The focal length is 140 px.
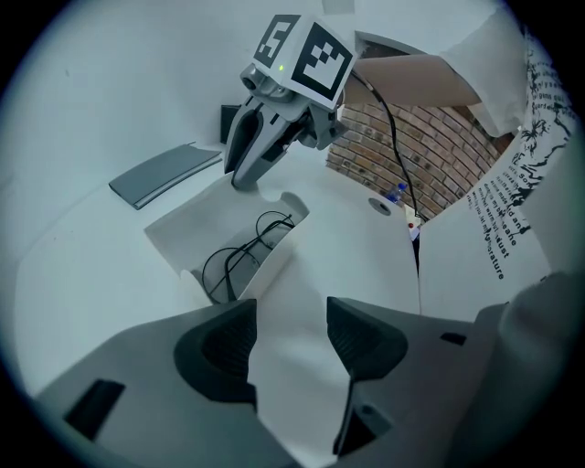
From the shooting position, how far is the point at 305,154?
791mm

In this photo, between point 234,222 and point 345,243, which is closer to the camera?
point 234,222

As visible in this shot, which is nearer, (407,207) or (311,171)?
(311,171)

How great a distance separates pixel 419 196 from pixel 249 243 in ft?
3.729

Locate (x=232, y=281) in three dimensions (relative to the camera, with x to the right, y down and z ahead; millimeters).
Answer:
(-59, 46, 124)

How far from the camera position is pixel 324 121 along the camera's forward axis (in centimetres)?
11.6

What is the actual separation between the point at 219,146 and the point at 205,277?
1.377ft

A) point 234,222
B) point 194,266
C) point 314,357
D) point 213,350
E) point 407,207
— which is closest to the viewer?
point 213,350

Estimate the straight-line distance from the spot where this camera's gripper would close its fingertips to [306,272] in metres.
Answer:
0.044

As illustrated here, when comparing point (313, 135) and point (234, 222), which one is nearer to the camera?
point (313, 135)

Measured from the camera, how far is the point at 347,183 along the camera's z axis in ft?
1.257

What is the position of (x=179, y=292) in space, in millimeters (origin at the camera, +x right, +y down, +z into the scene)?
(-106, 55, 102)

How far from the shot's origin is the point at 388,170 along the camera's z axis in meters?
0.780

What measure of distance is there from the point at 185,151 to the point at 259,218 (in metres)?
0.291

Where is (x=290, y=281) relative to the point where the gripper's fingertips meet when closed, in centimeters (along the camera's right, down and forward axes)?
(-1.1, -0.4, 3.0)

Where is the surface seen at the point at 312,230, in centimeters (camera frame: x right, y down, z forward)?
(2.8, -0.4, 20.3)

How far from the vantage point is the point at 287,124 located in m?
0.108

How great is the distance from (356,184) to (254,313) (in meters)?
0.441

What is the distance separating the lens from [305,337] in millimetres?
106

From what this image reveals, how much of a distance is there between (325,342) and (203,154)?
0.404 meters

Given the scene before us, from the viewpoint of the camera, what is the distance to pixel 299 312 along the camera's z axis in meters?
0.120

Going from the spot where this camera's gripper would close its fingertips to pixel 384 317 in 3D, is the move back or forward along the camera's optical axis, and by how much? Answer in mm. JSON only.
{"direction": "back", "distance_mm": 60}

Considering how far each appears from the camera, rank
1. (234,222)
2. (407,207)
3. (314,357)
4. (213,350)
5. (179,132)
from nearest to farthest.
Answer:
(213,350) → (314,357) → (234,222) → (179,132) → (407,207)

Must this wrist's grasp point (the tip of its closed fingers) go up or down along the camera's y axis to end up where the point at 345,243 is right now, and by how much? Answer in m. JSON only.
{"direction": "up", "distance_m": 0.038}

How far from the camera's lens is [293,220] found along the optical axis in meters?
0.206

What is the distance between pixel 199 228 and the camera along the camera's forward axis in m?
0.155

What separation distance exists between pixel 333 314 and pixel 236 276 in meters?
0.096
